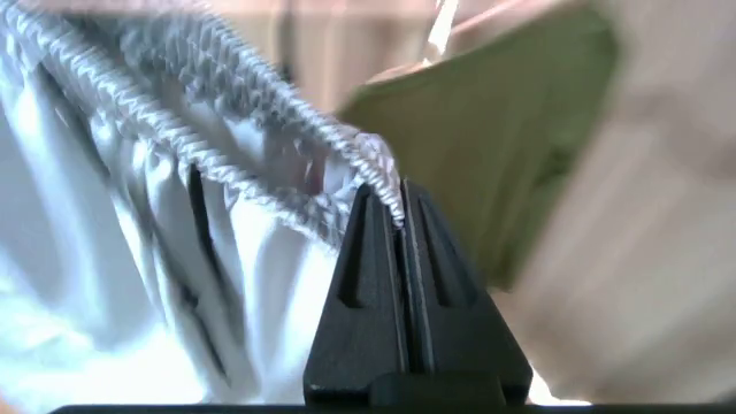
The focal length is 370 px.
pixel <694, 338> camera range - 720 mm
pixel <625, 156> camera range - 576 mm
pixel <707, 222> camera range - 581 mm
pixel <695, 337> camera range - 717 mm
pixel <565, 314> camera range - 853 mm
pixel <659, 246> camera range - 644 mm
